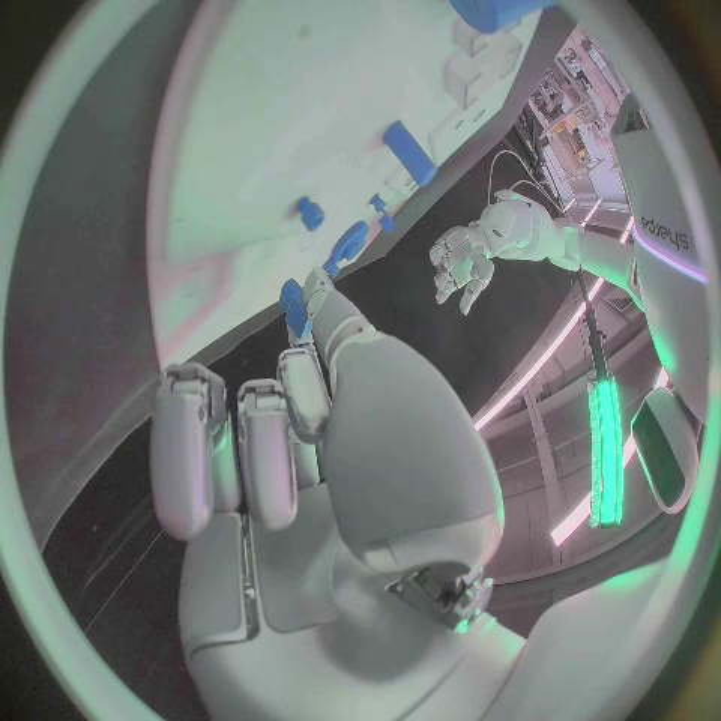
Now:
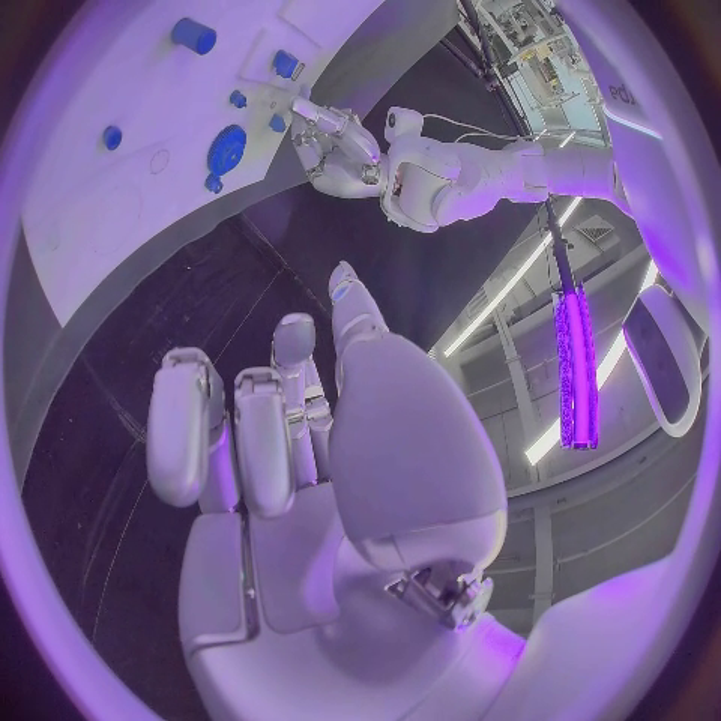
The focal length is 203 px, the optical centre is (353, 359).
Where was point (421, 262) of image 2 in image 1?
[463, 340]
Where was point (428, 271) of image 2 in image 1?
[469, 349]
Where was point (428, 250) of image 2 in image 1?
[471, 329]
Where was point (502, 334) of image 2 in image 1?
[531, 410]
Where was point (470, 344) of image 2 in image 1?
[498, 419]
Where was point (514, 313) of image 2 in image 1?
[543, 389]
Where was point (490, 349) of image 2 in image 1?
[518, 425]
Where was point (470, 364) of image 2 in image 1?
[497, 439]
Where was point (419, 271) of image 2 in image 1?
[461, 349]
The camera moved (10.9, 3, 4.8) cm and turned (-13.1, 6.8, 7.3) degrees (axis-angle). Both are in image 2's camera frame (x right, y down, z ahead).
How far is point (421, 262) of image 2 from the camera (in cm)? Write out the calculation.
Match in image 1: (463, 340)
Lens distortion: too large to triangulate
Depth by eye ≈ 113.5 cm
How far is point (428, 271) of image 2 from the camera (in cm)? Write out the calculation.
Match in image 1: (469, 349)
Lens distortion: too large to triangulate
Depth by eye ≈ 116.6 cm
